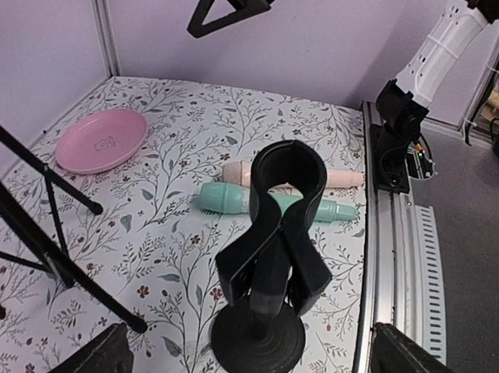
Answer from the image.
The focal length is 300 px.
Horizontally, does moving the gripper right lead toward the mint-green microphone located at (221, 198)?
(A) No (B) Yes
A
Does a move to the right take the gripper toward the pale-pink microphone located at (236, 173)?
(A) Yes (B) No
B
